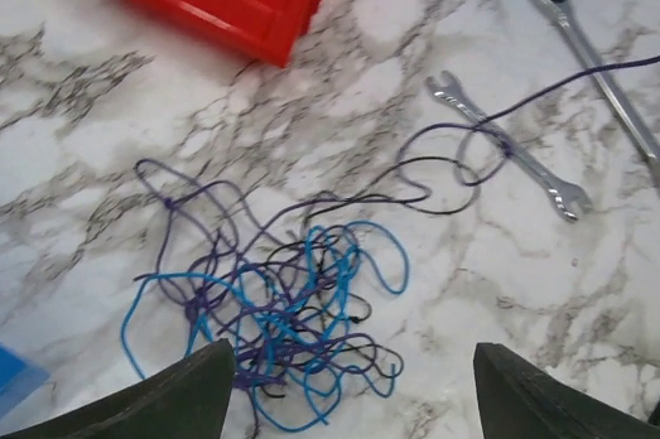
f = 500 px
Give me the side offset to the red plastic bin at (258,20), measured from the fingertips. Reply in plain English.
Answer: The TCP must translate sideways to align with the red plastic bin, by 6.0 cm left.
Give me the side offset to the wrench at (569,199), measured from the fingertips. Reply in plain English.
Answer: The TCP must translate sideways to align with the wrench at (569,199), by 14.5 cm right.
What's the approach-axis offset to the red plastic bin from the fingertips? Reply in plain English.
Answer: The fingertips would draw level with the red plastic bin after a forward move of 21.0 cm.
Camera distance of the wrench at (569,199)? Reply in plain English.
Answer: The wrench at (569,199) is at a depth of 35.7 cm.
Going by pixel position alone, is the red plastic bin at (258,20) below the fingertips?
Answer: No.
